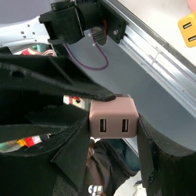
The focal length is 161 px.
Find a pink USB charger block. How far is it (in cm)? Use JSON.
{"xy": [113, 118], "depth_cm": 12.7}
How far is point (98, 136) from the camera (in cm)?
13.4
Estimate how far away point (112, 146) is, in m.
1.221
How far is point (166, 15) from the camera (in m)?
0.297
